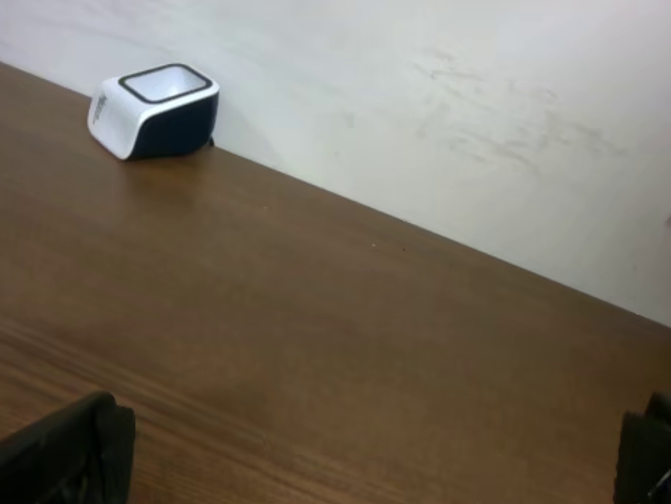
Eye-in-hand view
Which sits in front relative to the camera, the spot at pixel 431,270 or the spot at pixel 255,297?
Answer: the spot at pixel 255,297
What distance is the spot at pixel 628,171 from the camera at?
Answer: 56.0 centimetres
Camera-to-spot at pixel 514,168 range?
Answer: 58.2 centimetres
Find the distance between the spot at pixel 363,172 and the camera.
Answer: 61.7 centimetres
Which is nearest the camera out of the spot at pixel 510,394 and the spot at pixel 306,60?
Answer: the spot at pixel 510,394
